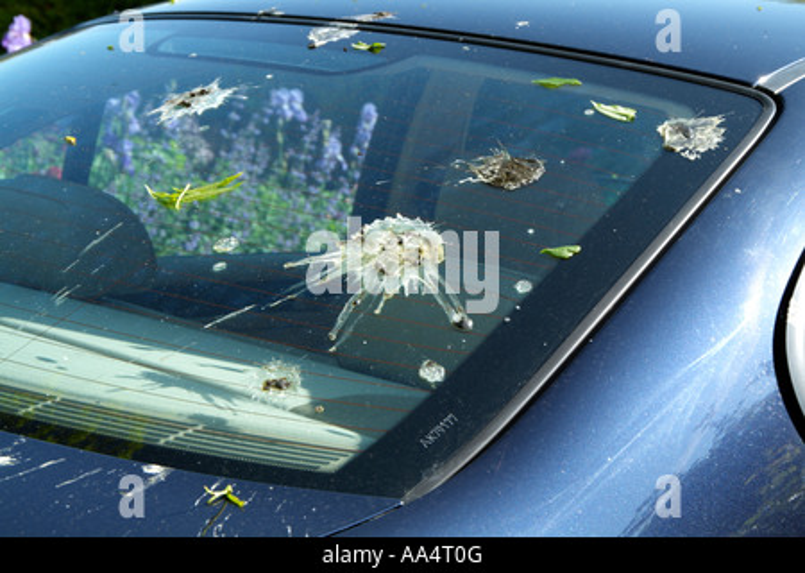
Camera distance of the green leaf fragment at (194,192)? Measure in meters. 1.501 m
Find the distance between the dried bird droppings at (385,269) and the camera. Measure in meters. 1.378 m
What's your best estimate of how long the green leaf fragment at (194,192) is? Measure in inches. 3.7 in
